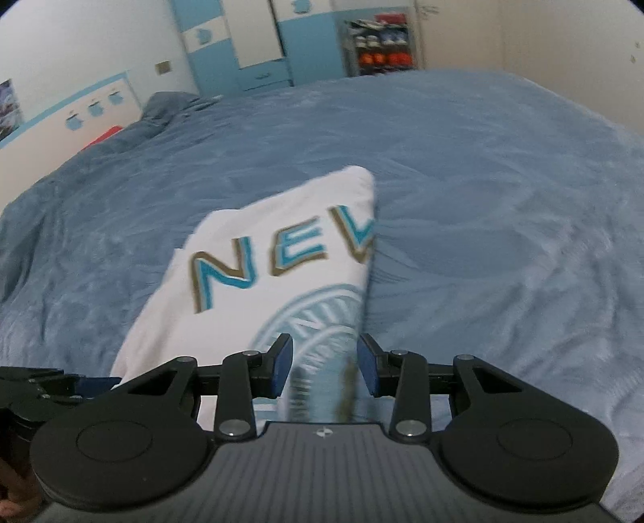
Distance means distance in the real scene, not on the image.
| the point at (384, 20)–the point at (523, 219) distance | 236.2 cm |
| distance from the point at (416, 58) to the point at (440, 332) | 251.3 cm |
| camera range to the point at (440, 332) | 21.1 cm |
